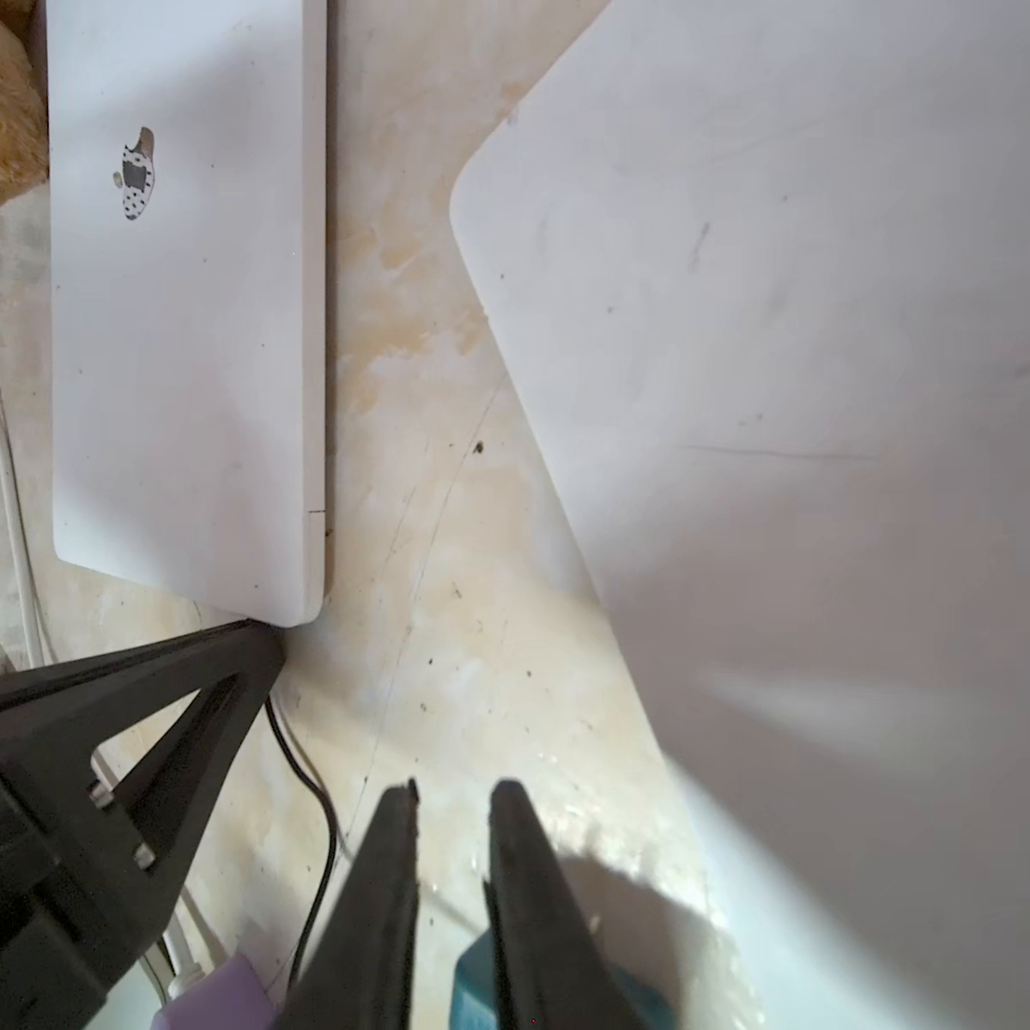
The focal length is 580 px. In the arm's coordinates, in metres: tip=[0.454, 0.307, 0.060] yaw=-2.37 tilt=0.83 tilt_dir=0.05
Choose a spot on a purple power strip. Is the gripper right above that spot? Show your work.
Purple power strip: at (212, 990)
Going straight down, the gripper lands at: (578, 756)
Offset right in the image ≈ -0.140 m
Offset up in the image ≈ -0.108 m
Image right, in the arm's axes = (cos(yaw), sin(yaw)) = (cos(-2.37), sin(-2.37)) = (-0.717, -0.697)
Image up, in the arm's axes = (-sin(yaw), cos(yaw)) = (0.697, -0.717)
Move = offset right × image right + offset up × image up = -0.140 × (-0.717, -0.697) + (-0.108) × (0.697, -0.717) = (0.025, 0.175) m
Goal = tip + move = (0.454, 0.307) + (0.025, 0.175) = (0.479, 0.482) m
Distance to move = √(0.025² + 0.175²) = 0.177 m
Lined up (within 0.02 m)? 0.177 ≥ 0.02, so no
